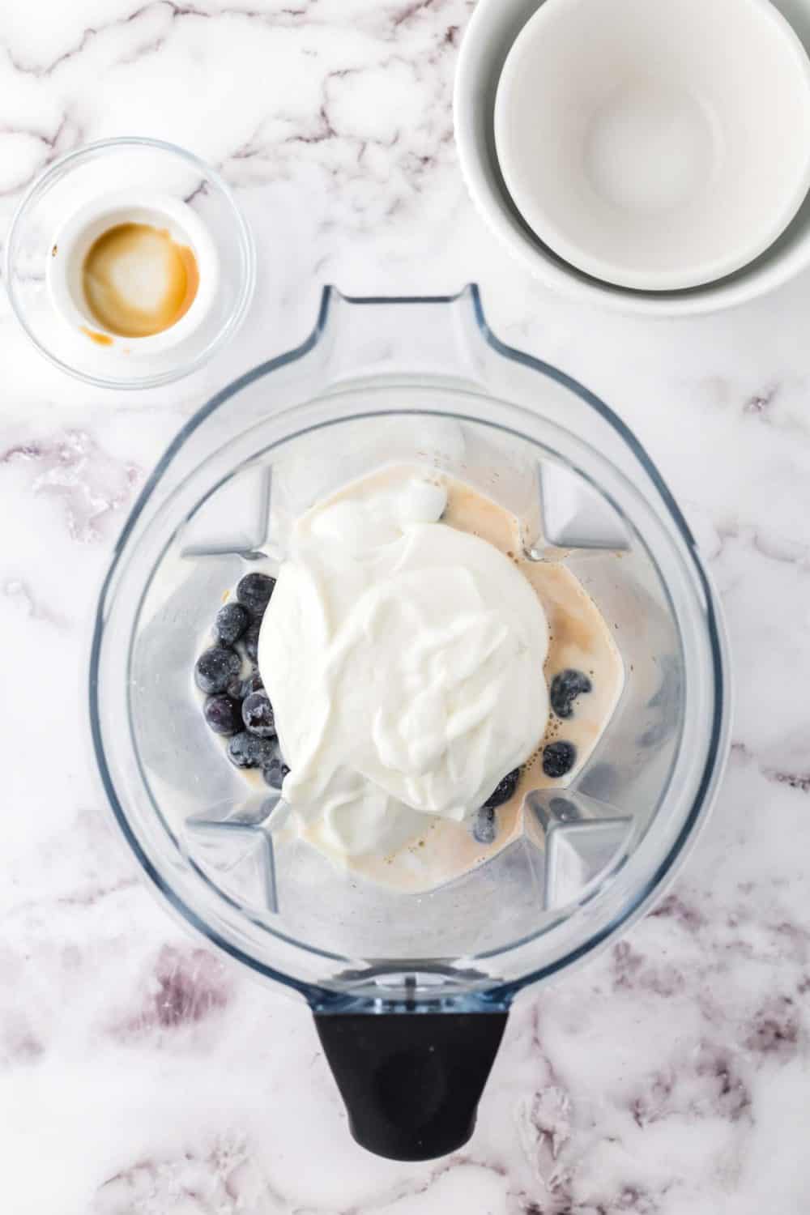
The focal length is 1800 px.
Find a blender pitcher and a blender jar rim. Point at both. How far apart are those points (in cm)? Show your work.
Blender pitcher: at (569, 840), depth ≈ 55.6 cm
Blender jar rim: at (328, 398), depth ≈ 55.2 cm
Offset across the image ≈ 15.5 cm
Depth offset = 55.6 - 55.2 = 0.4 cm
Straight-line distance = sqrt(offset across the image^2 + depth offset^2) = sqrt(15.5^2 + 0.4^2) = 15.5 cm
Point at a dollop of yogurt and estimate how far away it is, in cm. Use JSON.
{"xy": [398, 666], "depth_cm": 51.5}
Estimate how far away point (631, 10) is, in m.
0.58
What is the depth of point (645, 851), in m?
0.53
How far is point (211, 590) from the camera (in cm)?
57.7
